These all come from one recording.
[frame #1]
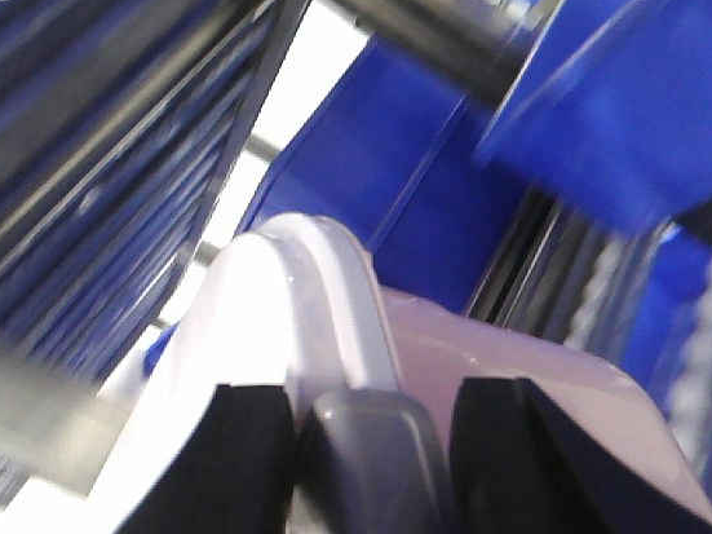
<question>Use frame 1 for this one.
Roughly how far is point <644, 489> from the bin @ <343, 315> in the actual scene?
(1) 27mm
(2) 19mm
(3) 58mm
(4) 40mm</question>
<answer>3</answer>
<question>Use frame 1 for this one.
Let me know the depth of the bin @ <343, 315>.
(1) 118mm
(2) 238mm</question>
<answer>1</answer>
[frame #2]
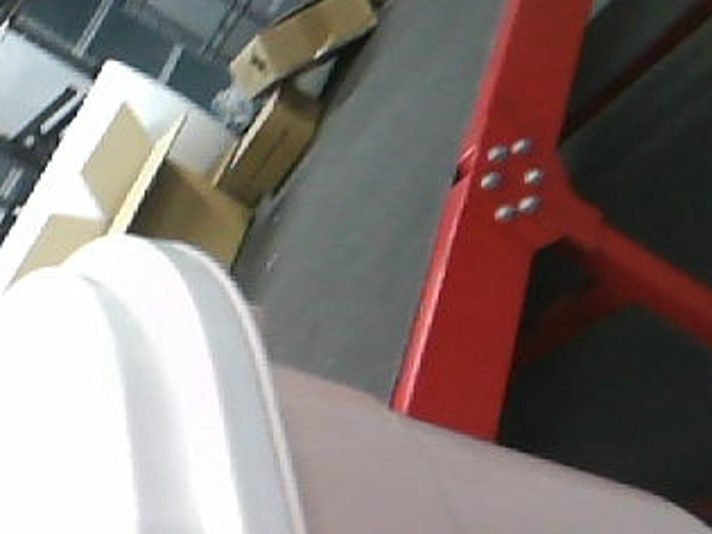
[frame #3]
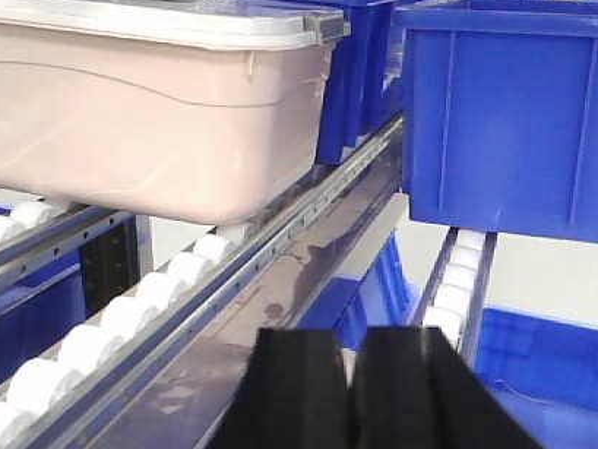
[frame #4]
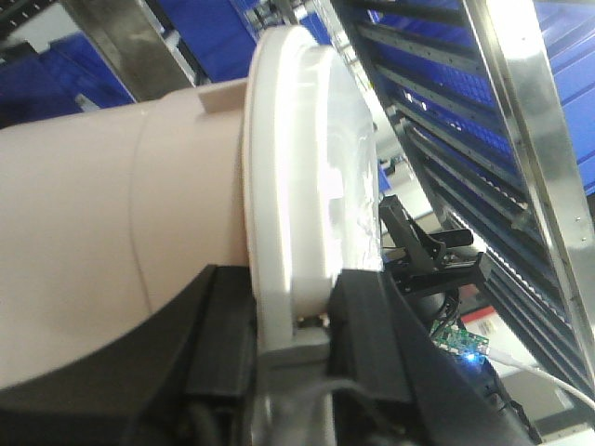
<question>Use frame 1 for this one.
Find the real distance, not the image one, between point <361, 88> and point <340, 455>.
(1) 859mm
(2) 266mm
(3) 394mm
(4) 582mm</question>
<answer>1</answer>
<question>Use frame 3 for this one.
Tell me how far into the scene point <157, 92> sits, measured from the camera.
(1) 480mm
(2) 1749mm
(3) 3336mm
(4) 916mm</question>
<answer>1</answer>
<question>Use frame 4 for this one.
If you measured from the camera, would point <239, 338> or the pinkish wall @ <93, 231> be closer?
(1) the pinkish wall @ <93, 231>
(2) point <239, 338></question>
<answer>2</answer>
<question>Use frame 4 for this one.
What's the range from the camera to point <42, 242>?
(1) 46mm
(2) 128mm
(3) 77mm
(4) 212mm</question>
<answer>2</answer>
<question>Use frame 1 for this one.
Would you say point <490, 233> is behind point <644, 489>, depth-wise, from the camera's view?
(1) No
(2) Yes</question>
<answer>2</answer>
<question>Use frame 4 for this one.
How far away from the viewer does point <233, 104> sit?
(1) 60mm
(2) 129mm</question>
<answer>2</answer>
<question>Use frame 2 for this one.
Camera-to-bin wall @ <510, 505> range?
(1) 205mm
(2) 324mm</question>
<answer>2</answer>
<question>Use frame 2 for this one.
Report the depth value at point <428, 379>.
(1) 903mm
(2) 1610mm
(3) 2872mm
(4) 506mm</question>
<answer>1</answer>
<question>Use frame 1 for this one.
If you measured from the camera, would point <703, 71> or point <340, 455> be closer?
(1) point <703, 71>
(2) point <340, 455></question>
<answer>2</answer>
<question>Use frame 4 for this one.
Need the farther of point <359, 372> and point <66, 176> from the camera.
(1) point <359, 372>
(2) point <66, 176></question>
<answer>2</answer>
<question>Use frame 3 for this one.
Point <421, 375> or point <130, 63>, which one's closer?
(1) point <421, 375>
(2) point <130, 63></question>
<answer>1</answer>
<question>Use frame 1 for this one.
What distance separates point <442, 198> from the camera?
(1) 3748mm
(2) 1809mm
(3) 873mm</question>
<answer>3</answer>
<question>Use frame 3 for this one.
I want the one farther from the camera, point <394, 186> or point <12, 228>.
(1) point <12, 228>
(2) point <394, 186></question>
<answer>2</answer>
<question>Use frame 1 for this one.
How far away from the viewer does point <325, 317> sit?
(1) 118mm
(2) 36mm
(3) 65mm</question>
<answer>1</answer>
